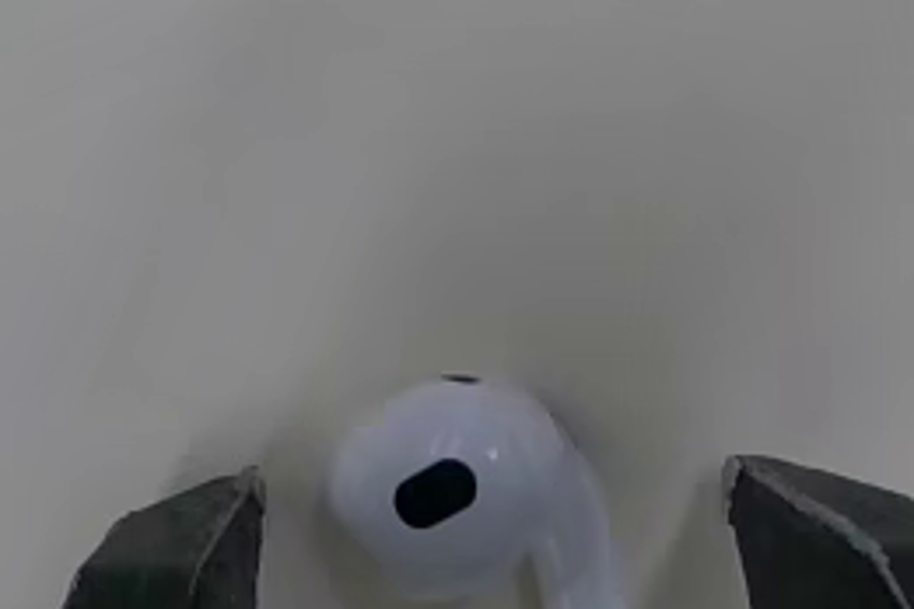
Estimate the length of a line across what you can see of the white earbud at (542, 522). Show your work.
Physical size ≈ 1.4 cm
Opposite edges: (455, 597), (594, 479)
Size in pixels = sqrt((594 - 455)^2 + (597 - 479)^2) = 182 px
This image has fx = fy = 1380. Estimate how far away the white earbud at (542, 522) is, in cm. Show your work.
Distance = focal length * physical size / size in pixels = 1380 * 1.4 / 182 = 10.6 cm
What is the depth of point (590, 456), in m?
0.103
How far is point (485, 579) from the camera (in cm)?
10.3
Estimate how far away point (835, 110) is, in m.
0.098
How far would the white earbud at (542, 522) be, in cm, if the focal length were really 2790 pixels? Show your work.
Distance = focal length * physical size / size in pixels = 2790 * 1.4 / 182 = 21.5 cm
